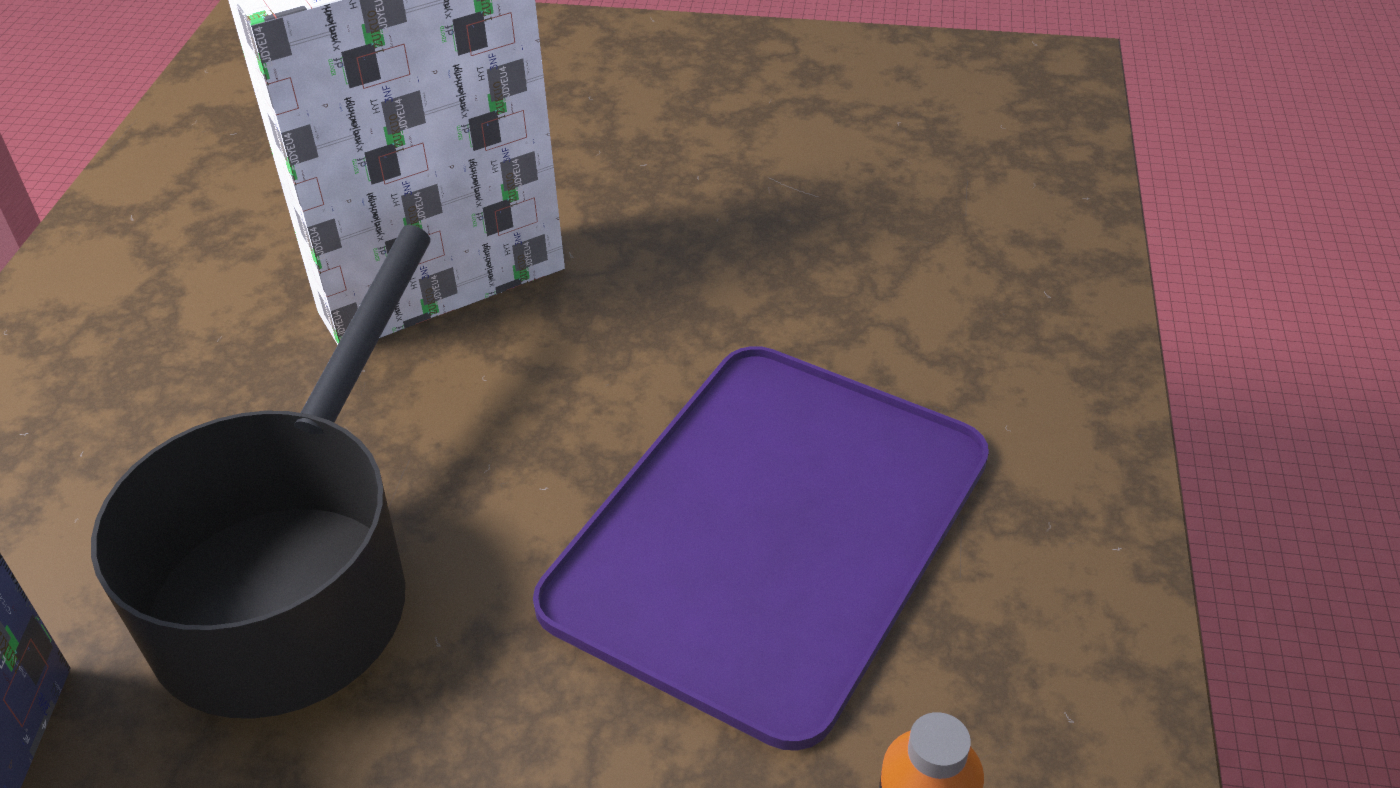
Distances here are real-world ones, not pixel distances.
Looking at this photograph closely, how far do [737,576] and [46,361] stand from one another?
0.57m

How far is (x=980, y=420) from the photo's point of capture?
3.202ft

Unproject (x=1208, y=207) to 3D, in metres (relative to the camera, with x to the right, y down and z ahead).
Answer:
(1.004, -0.368, 2.645)

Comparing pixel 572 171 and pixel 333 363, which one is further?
pixel 572 171

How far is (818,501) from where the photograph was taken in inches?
36.20

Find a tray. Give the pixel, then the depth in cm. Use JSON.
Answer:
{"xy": [765, 544], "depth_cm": 89.4}

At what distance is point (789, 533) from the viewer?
35.43 inches

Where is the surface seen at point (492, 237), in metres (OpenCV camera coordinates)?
(-0.162, -0.122, 1.045)

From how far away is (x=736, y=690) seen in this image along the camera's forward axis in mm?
814

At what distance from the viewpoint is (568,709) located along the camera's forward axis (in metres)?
0.81

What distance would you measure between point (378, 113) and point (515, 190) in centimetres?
13.6

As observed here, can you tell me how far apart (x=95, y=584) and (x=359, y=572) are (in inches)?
8.82

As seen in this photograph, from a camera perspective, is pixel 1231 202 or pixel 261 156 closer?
pixel 261 156

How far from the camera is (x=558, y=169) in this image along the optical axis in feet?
3.96

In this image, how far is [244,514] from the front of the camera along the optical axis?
91.1cm

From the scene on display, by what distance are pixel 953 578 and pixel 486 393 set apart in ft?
1.22

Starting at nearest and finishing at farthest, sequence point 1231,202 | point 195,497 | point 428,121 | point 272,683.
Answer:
1. point 272,683
2. point 195,497
3. point 428,121
4. point 1231,202

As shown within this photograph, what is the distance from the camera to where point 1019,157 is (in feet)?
3.96
